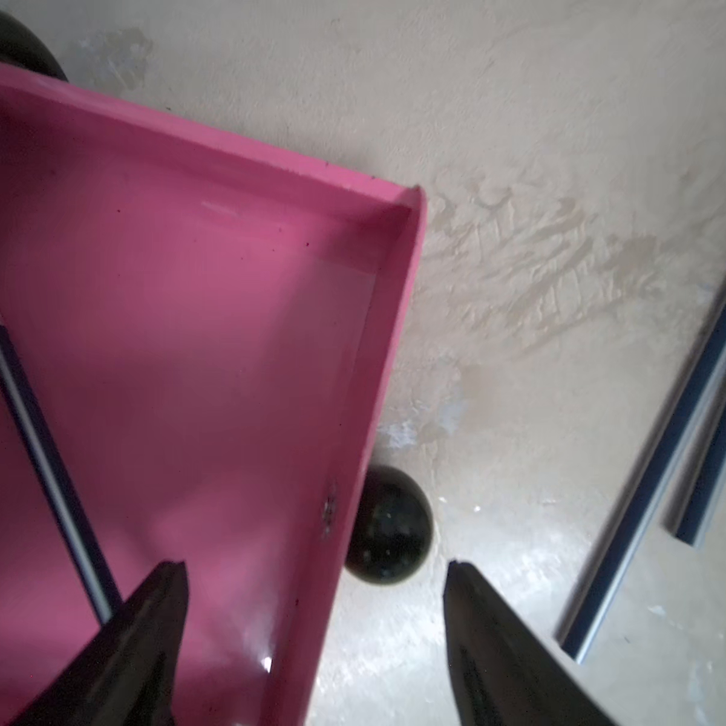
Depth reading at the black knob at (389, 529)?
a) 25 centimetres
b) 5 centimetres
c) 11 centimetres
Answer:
c) 11 centimetres
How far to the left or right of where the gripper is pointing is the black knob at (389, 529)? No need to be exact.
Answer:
2 centimetres to the right
